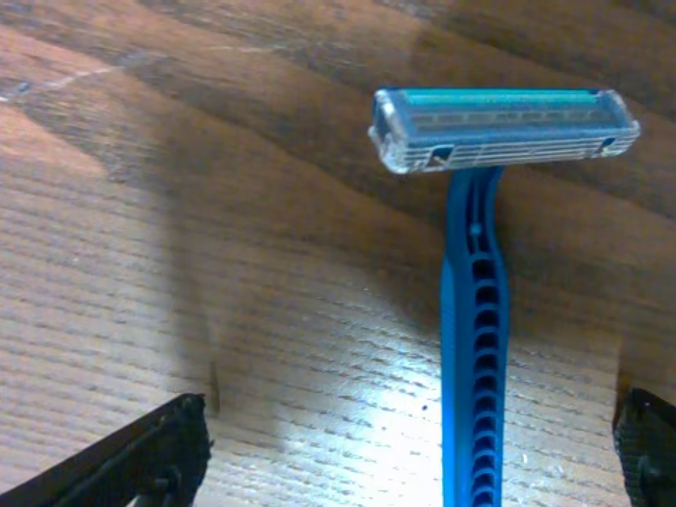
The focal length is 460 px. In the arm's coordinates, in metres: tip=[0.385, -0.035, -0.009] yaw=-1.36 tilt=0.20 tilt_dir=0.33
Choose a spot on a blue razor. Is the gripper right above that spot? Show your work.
Blue razor: at (473, 324)
Spot straight below the gripper: (399, 405)
Error right in the picture ≈ 0.013 m
Error up in the picture ≈ 0.024 m
Picture right, in the arm's axes = (cos(yaw), sin(yaw)) = (cos(-1.36), sin(-1.36)) = (0.209, -0.978)
Picture up, in the arm's axes = (-sin(yaw), cos(yaw)) = (0.978, 0.209)
Move = error right × picture right + error up × picture up = 0.013 × (0.209, -0.978) + 0.024 × (0.978, 0.209) = (0.026, -0.008) m
Goal = tip + move = (0.385, -0.035) + (0.026, -0.008) = (0.411, -0.043) m
Length of the move = √(0.026² + (-0.008)²) = 0.027 m
Lined up (within 0.02 m)? 0.027 ≥ 0.02, so no
